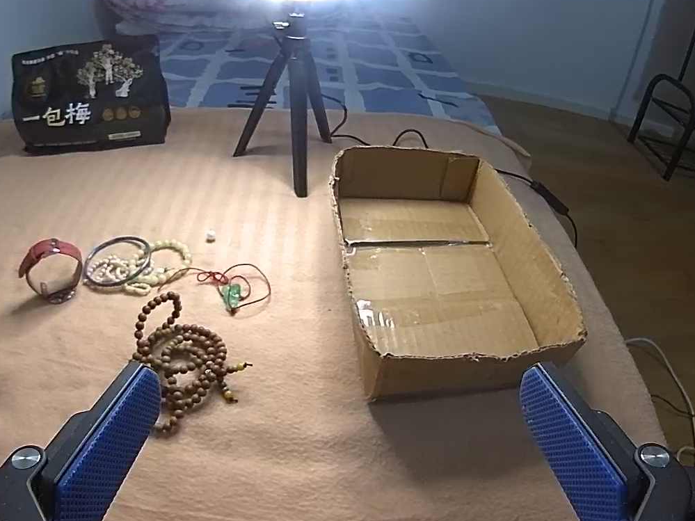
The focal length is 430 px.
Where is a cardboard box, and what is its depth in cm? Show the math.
Position in the image: (459, 295)
Endpoints: (347, 281), (546, 247)
Apparent span = √((546 - 347)² + (281 - 247)²) = 202 px
True span ≈ 18.0 cm
Distance from the camera = focal length × true span / apparent span = 430 × 18.0 / 202 = 38.3 cm
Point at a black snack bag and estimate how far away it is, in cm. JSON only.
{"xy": [99, 94], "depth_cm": 48.8}
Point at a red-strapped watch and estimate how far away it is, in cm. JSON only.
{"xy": [53, 292], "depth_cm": 32.6}
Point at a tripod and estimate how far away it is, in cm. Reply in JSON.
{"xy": [297, 56], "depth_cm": 43.6}
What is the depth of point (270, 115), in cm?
62.7
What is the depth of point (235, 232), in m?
0.42
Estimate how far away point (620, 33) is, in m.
1.48
